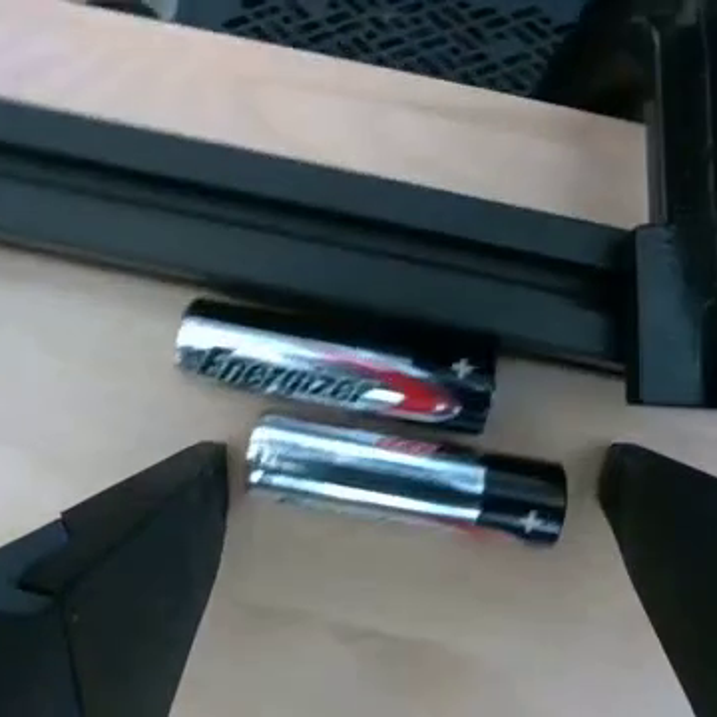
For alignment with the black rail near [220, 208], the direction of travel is left.
